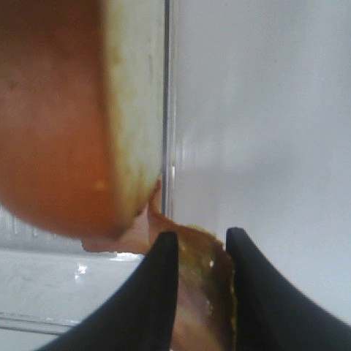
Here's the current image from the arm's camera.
Input: How far away does point column 314, row 315 sit from the point where this was shot?
Output: 0.071m
Input: If you measured straight from point column 300, row 262 to point column 224, row 117 with a ruler, what would you get?
Output: 0.085m
Input: depth from camera for point column 205, row 138
Output: 0.183m
Input: Guess how far point column 300, row 262 is from the lens.
Output: 0.189m
Input: I'd like the distance from the camera to point column 287, row 77.
Output: 0.170m
Input: How far is point column 205, row 138 away from point column 172, row 93?
Output: 0.028m
